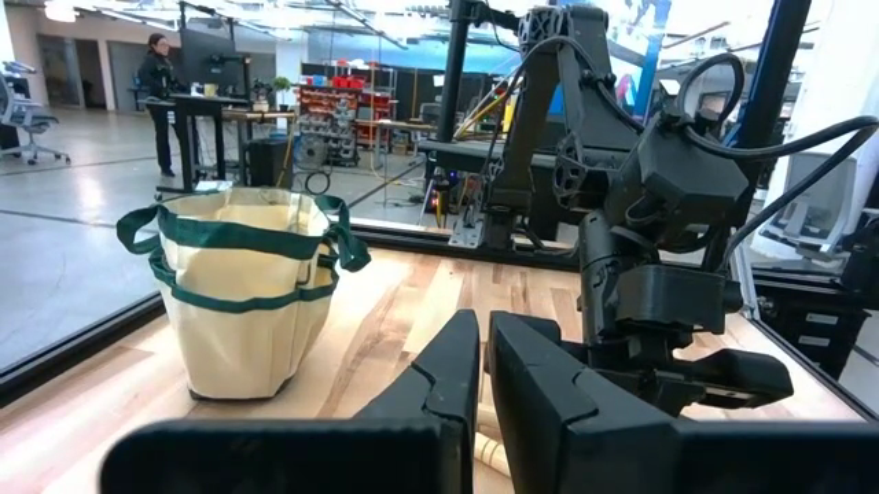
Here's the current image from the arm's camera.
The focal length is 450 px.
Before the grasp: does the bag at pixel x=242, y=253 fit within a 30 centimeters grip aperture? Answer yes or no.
Yes.
